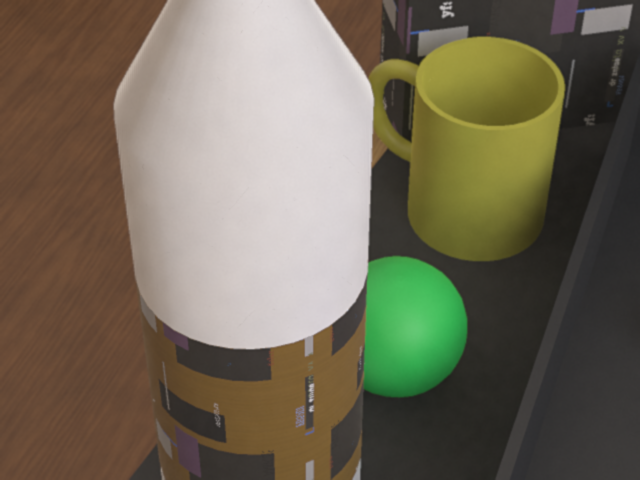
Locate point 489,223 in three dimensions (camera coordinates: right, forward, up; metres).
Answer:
(0.088, 0.731, 0.009)

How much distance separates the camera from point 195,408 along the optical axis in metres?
0.537

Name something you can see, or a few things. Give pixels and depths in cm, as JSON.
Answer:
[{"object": "ball", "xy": [410, 327], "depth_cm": 64.1}]

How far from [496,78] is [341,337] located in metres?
0.274

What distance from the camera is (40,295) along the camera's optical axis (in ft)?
6.083

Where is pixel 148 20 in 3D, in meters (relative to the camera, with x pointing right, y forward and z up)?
(-0.276, 2.280, 0.354)

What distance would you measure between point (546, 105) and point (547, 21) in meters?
0.057

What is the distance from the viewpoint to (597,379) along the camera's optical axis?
69.0 cm

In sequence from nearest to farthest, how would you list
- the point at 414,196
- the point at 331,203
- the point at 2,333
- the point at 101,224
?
the point at 331,203 < the point at 414,196 < the point at 2,333 < the point at 101,224

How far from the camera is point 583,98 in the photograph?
2.666ft

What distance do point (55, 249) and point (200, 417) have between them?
1410 millimetres

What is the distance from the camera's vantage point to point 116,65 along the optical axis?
2.197m

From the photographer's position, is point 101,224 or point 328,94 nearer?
point 328,94

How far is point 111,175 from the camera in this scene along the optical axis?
2019 millimetres

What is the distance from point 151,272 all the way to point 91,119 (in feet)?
5.388

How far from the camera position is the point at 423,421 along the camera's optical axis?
676mm

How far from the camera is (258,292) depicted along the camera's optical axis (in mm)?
484

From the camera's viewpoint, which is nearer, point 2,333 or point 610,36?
point 610,36
